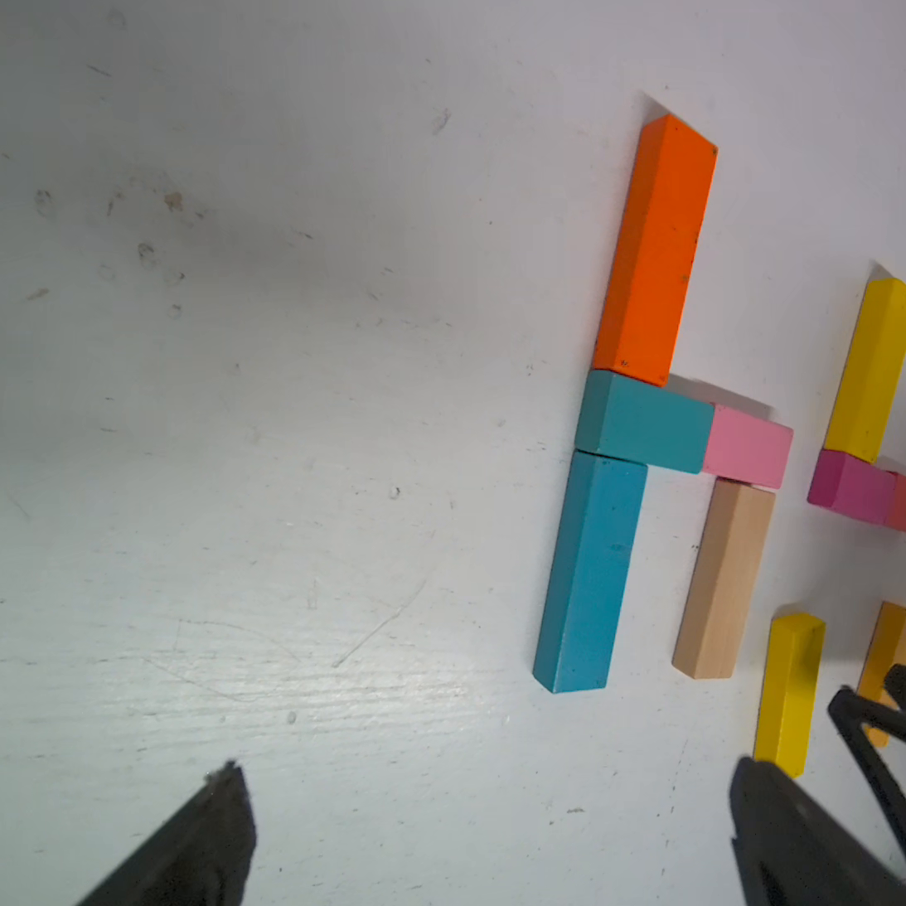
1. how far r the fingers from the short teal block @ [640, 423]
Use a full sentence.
Measured from the fingertips, the short teal block @ [640, 423] is 15.2 cm away.
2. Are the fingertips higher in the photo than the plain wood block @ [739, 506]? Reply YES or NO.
NO.
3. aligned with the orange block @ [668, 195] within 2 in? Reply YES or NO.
NO
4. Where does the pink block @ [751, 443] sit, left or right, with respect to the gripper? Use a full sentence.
For alignment with the pink block @ [751, 443], the direction of travel is right.
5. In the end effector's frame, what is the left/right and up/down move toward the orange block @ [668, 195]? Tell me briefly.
Move 6.2 cm right and 8.2 cm up.
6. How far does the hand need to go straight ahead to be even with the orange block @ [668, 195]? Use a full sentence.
The gripper's remaining advance to be level with the orange block @ [668, 195] is 16.8 cm.
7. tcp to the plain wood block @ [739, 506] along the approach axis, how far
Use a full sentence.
The along-axis distance from the fingertips to the plain wood block @ [739, 506] works out to 16.3 cm.
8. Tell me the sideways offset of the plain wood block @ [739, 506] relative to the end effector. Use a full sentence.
To line the gripper up with the plain wood block @ [739, 506], it needs to move 11.0 cm right.
